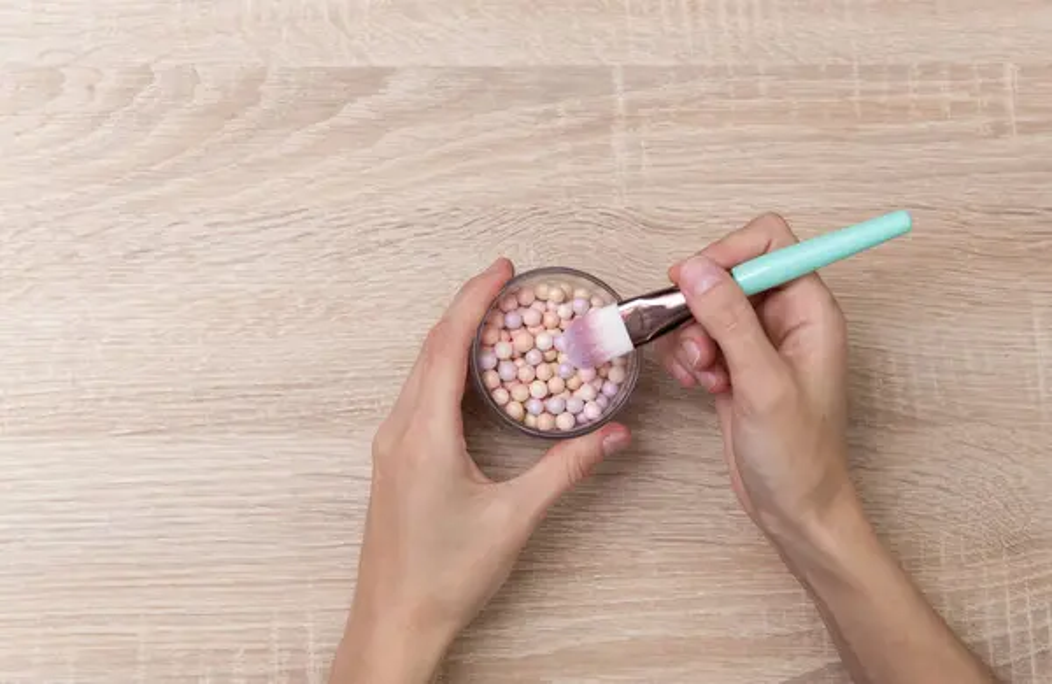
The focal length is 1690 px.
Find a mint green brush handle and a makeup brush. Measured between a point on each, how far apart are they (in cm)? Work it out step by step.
Mint green brush handle: pixel (817, 253), depth ≈ 67.4 cm
Makeup brush: pixel (749, 277), depth ≈ 68.5 cm
Difference across the image ≈ 2.7 cm
Depth difference = 68.5 - 67.4 = 1.1 cm
Total distance = √(difference across the image² + depth difference²) = √(2.7² + 1.1²) = 2.9 cm
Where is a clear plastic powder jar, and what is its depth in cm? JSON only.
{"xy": [540, 358], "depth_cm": 72.1}
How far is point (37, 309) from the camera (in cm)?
75.3
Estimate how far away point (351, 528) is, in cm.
75.1
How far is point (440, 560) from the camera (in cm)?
71.2
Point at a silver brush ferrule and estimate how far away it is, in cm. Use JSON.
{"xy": [654, 314], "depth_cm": 69.6}
